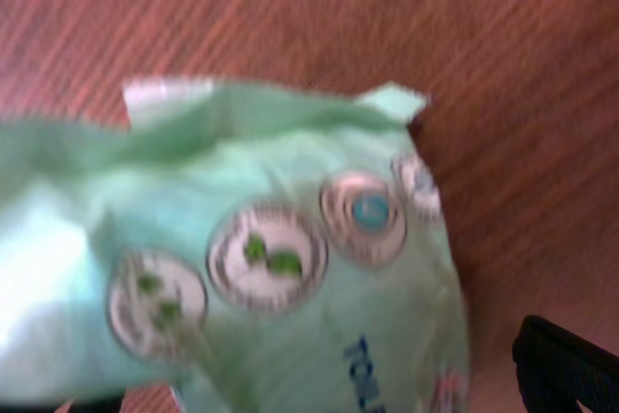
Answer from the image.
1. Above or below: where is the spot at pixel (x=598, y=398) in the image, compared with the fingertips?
below
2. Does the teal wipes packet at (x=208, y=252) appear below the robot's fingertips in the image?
no
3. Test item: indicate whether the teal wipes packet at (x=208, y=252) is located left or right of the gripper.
left
